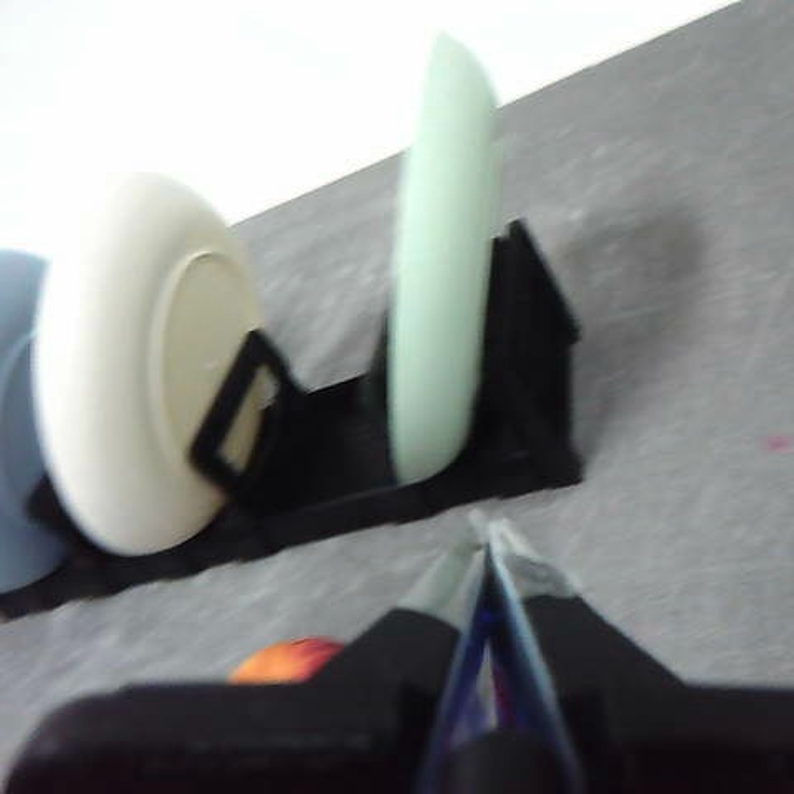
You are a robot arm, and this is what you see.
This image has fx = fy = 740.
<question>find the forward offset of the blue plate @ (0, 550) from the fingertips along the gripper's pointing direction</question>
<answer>22.7 centimetres.</answer>
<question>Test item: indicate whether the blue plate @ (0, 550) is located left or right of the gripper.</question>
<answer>Left.</answer>
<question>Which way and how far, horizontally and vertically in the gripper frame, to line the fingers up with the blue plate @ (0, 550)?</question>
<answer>26.0 centimetres left, 14.9 centimetres down.</answer>
